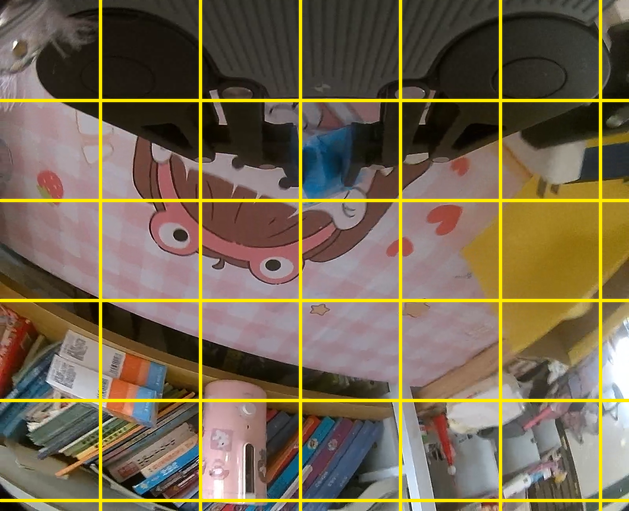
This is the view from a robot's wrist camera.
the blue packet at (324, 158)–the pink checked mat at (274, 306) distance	20.5 cm.
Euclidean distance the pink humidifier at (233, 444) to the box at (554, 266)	36.3 cm.
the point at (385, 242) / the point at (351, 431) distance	40.0 cm.
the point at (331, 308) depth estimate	31.1 cm.
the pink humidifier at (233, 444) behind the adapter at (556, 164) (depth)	16.8 cm.
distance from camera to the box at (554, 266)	17.3 cm.
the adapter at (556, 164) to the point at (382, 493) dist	50.3 cm.
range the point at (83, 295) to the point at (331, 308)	39.4 cm.
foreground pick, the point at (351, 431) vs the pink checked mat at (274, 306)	The pink checked mat at (274, 306).
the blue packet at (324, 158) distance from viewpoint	13.2 cm.
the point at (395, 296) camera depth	30.7 cm.
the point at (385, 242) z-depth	25.3 cm.
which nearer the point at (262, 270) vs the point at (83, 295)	The point at (262, 270).
